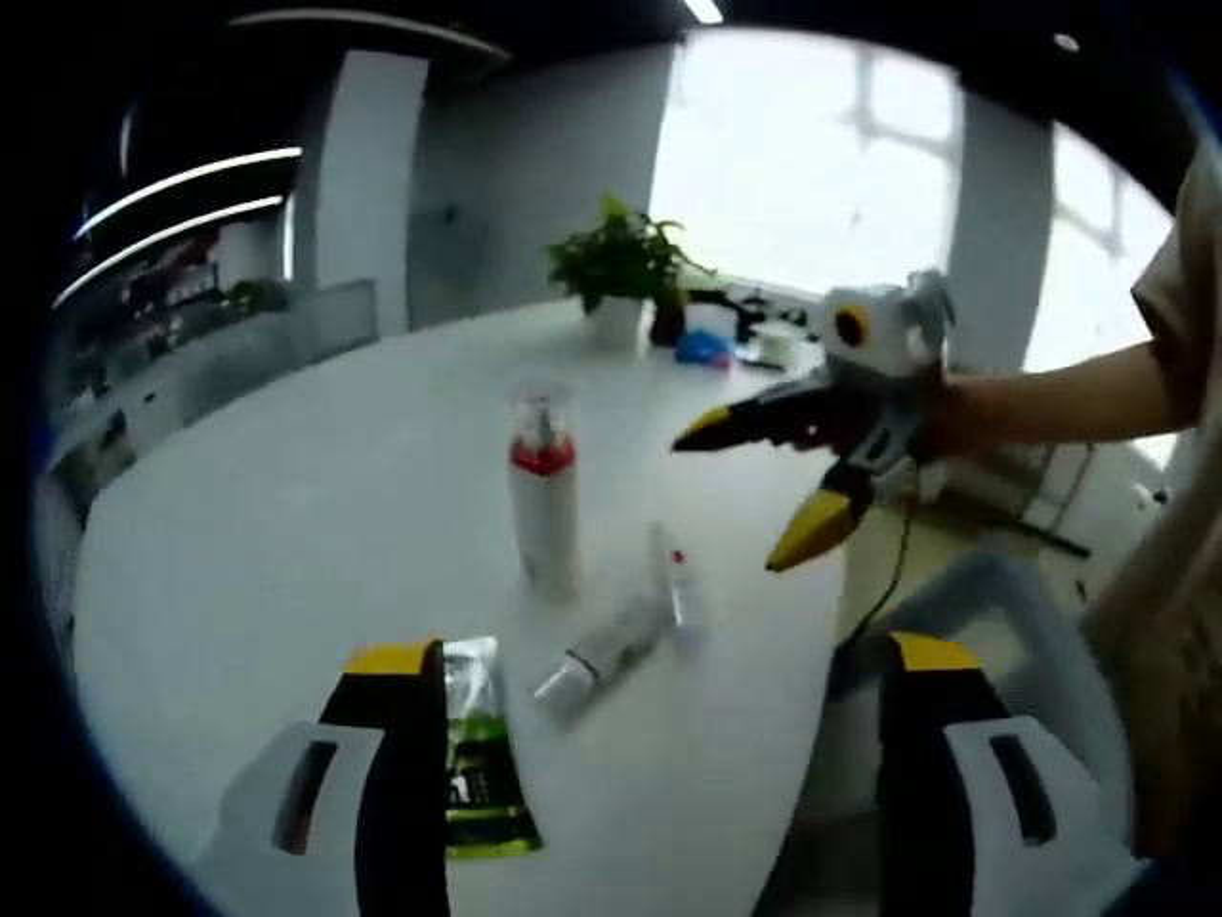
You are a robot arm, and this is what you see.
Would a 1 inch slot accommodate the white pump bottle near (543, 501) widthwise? No.
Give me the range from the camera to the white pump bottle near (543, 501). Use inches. 10.1 inches.
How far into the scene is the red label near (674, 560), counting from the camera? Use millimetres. 324 millimetres.
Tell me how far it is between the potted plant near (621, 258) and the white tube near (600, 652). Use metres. 0.877 metres.
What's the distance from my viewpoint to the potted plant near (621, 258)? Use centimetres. 86.6 centimetres.
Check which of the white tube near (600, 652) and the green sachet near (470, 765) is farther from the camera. The white tube.
